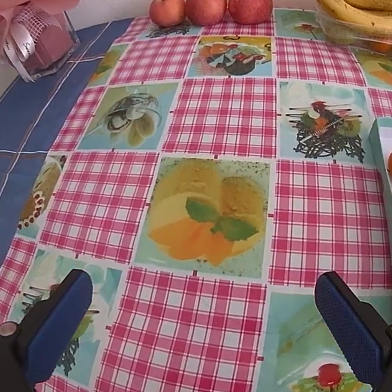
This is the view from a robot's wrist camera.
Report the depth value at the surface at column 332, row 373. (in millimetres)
~157mm
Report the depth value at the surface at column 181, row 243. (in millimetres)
~238mm
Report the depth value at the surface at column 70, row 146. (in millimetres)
~325mm
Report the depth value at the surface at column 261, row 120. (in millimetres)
~288mm
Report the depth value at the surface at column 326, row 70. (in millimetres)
~302mm
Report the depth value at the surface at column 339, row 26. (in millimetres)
~288mm
